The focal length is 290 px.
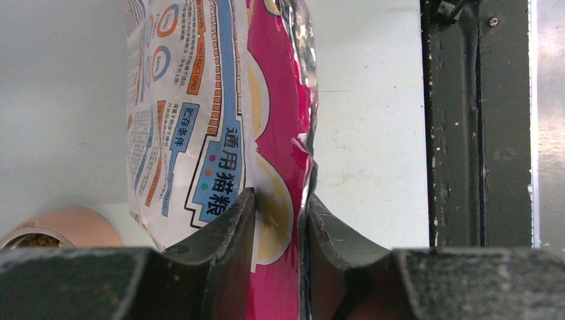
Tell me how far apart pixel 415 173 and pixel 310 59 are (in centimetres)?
30.7

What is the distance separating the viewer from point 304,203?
0.115 m

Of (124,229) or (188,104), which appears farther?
(124,229)

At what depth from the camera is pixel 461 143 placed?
361mm

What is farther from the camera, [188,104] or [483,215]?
[483,215]

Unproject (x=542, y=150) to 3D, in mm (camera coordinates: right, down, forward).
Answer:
(323, -13, 355)

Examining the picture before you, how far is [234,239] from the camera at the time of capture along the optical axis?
0.092 m

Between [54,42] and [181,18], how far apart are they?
0.338 m

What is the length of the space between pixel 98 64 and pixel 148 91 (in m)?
0.260

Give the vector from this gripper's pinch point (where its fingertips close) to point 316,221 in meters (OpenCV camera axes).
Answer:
(0.014, 0.005, -0.043)

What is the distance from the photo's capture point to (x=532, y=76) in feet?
1.149

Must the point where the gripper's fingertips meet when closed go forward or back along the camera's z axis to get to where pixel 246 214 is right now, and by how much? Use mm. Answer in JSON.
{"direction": "back", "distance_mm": 30}

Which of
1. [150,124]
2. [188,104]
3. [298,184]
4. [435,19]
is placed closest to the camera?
[298,184]

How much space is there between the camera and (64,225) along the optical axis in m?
0.363

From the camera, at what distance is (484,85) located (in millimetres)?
354

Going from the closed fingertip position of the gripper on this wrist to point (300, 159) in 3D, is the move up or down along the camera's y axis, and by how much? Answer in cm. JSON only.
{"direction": "up", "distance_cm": 1.8}

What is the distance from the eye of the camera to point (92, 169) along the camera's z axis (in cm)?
39.8

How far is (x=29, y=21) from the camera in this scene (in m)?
0.392

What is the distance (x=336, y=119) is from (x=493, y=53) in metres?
0.208

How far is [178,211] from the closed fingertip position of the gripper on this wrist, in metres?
0.060

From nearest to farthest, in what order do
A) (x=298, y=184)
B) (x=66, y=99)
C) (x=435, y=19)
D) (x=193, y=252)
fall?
(x=193, y=252) < (x=298, y=184) < (x=435, y=19) < (x=66, y=99)

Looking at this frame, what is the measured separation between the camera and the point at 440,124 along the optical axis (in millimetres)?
362

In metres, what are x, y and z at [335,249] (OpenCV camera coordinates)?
(0.015, 0.026, 0.085)

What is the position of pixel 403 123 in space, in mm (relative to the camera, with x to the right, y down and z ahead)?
(153, -49, 367)

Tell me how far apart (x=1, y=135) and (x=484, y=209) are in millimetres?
667

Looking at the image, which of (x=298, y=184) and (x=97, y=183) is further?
(x=97, y=183)

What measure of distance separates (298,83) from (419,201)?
12.66 inches
